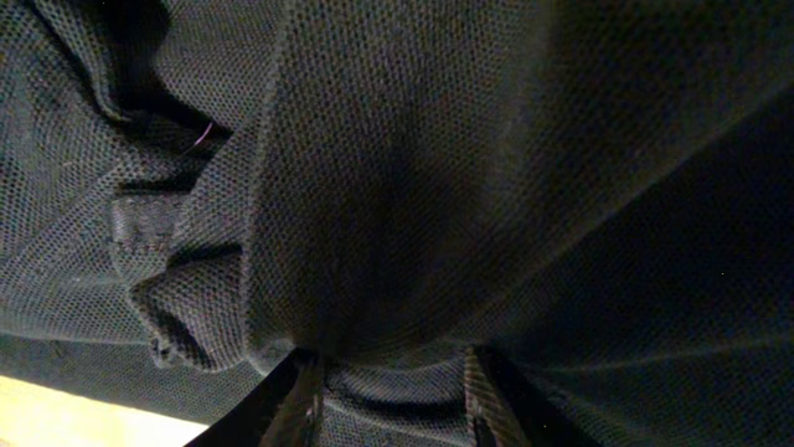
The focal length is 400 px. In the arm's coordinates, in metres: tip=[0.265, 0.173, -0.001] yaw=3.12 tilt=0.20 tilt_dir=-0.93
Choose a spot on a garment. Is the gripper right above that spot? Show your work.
Garment: at (484, 173)
Going straight down, the gripper lands at: (392, 369)
Offset right in the image: about 0.017 m
Offset up in the image: about 0.048 m
Image right, in the arm's axes = (cos(yaw), sin(yaw)) = (cos(3.12), sin(3.12)) = (-1.000, 0.022)
Image up, in the arm's axes = (-sin(yaw), cos(yaw)) = (-0.022, -1.000)
Move = offset right * image right + offset up * image up = 0.017 * (-1.000, 0.022) + 0.048 * (-0.022, -1.000) = (-0.018, -0.048) m
Goal = tip + move = (0.265, 0.173) + (-0.018, -0.048) = (0.247, 0.125) m
Length of the move = sqrt((-0.018)^2 + (-0.048)^2) = 0.051 m
Lined up (within 0.02 m)? 0.051 >= 0.02, so no
